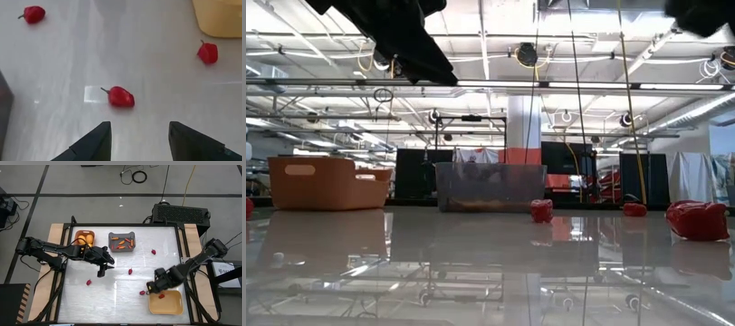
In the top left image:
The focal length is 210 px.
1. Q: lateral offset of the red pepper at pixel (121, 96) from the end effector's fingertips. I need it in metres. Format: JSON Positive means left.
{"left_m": 0.011}
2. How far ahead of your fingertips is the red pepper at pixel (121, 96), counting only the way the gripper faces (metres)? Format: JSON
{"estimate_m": 0.171}
